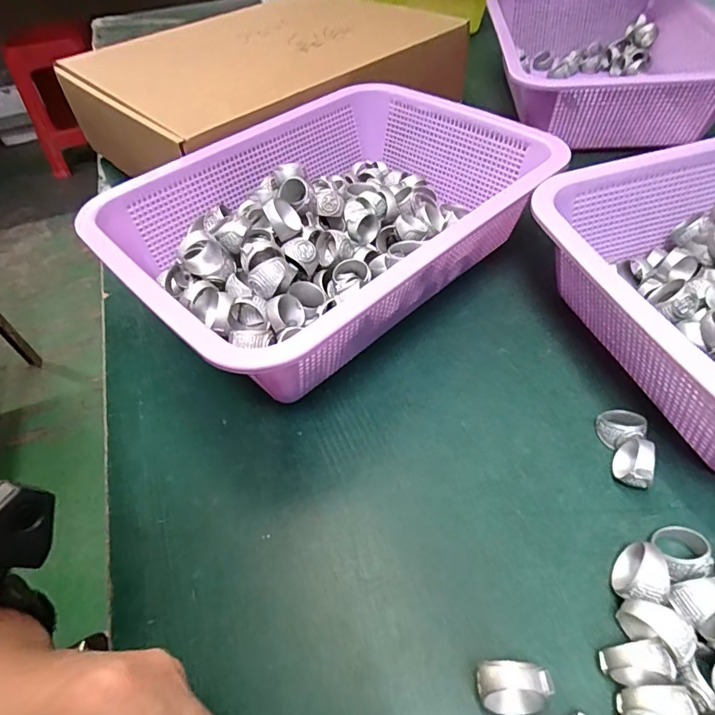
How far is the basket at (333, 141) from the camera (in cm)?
37.2
